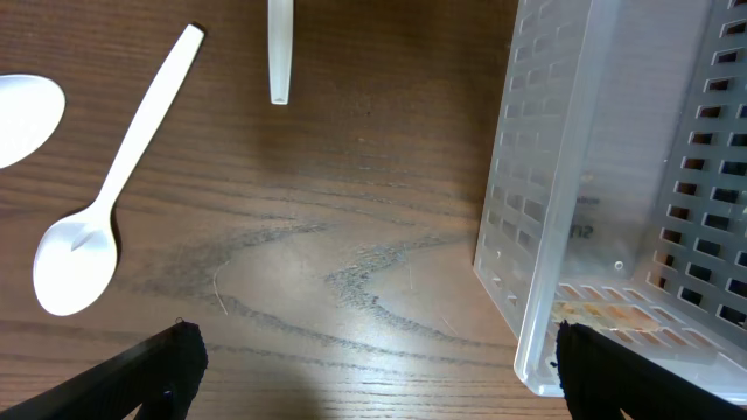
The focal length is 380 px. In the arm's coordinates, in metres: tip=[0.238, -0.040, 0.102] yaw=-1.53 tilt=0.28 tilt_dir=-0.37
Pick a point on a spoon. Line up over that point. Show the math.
Spoon: pixel (32, 97)
Going straight down, the gripper lands at: (351, 231)
Gap right in the picture ≈ -0.149 m
Gap up in the picture ≈ 0.068 m
Picture right, in the arm's axes = (cos(yaw), sin(yaw)) = (cos(-1.53), sin(-1.53)) = (0.041, -0.999)
Picture up, in the arm's axes = (-sin(yaw), cos(yaw)) = (0.999, 0.041)
Move = gap right × picture right + gap up × picture up = -0.149 × (0.041, -0.999) + 0.068 × (0.999, 0.041) = (0.062, 0.152) m
Target = tip + move = (0.238, -0.040) + (0.062, 0.152) = (0.300, 0.112) m
Distance to move = √(0.062² + 0.152²) = 0.164 m
Lined up to begin with (within 0.02 m)? 0.164 ≥ 0.02, so no
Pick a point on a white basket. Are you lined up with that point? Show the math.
White basket: pixel (613, 243)
Going straight down, the gripper lands at: (351, 231)
Gap right in the picture ≈ 0.154 m
Gap up in the picture ≈ -0.009 m
Picture right, in the arm's axes = (cos(yaw), sin(yaw)) = (cos(-1.53), sin(-1.53)) = (0.041, -0.999)
Picture up, in the arm's axes = (-sin(yaw), cos(yaw)) = (0.999, 0.041)
Move = gap right × picture right + gap up × picture up = 0.154 × (0.041, -0.999) + (-0.009) × (0.999, 0.041) = (-0.003, -0.154) m
Target = tip + move = (0.238, -0.040) + (-0.003, -0.154) = (0.235, -0.194) m
Distance to move = √((-0.003)² + (-0.154)²) = 0.154 m
Lined up (within 0.02 m)? 0.154 ≥ 0.02, so no
